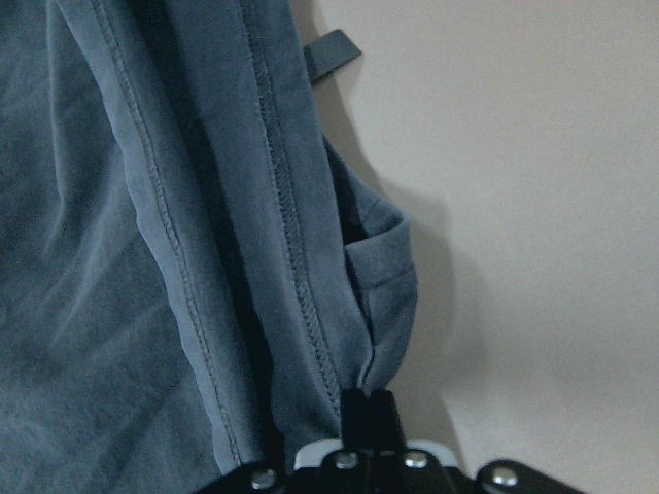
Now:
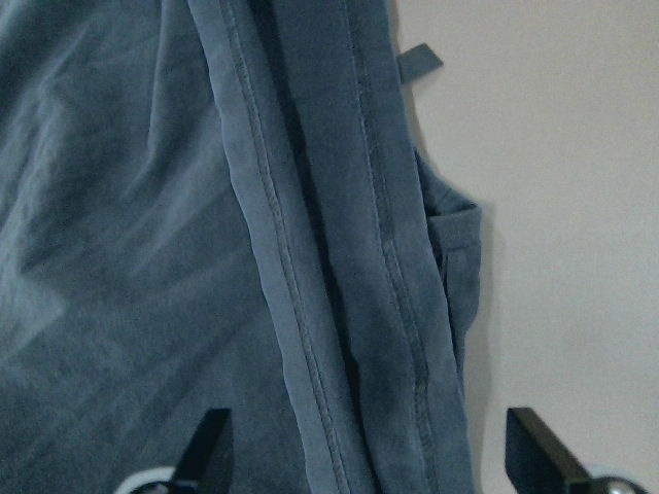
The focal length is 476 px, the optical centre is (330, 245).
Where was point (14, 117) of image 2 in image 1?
out of view
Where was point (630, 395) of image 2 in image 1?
out of view
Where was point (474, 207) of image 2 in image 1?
moved
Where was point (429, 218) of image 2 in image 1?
moved
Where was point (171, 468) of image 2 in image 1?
out of view
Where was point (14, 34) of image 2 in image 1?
out of view
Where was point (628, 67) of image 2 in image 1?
out of view
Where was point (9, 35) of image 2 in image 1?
out of view
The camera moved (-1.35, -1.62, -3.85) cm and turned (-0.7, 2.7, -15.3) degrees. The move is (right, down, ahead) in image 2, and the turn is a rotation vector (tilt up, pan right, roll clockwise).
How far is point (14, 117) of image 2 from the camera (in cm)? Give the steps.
In image 1: out of view, so can't triangulate
Depth ≈ 28.8 cm
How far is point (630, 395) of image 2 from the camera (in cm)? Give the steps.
In image 1: out of view, so can't triangulate
Depth ≈ 19.1 cm
